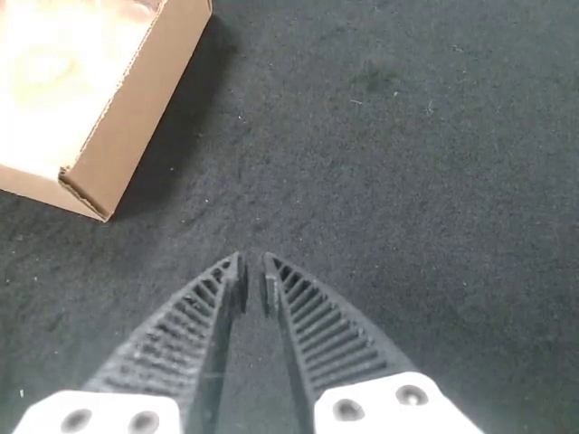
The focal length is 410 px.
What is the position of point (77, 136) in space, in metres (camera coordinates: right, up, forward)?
(-0.112, 0.041, 0.223)

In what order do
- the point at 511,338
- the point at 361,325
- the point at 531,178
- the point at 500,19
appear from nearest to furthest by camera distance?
the point at 361,325 < the point at 511,338 < the point at 531,178 < the point at 500,19

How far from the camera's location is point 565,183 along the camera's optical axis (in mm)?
220

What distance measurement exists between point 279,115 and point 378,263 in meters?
0.103

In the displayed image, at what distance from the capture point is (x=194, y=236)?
214mm

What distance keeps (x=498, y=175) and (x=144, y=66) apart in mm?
193

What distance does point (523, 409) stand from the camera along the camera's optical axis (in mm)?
180

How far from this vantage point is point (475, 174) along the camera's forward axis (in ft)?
0.732

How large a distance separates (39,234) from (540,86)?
29.4cm

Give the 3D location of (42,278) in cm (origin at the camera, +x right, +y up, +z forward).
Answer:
(-12.1, -3.3, 20.6)

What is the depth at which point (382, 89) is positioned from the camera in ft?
0.803

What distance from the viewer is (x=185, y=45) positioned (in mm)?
241

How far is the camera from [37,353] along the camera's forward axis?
0.193 metres

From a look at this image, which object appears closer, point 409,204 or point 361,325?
point 361,325

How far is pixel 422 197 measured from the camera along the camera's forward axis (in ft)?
0.718

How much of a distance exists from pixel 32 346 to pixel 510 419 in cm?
22.0

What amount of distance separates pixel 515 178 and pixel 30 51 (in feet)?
0.938

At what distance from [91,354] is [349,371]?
5.92 inches

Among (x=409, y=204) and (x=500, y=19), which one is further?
(x=500, y=19)

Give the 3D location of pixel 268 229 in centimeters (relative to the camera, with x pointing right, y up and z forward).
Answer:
(-0.8, -0.9, 21.4)

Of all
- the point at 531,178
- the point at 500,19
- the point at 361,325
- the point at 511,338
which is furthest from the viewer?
the point at 500,19

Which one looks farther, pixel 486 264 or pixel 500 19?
pixel 500 19

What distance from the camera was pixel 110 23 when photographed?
9.98 inches
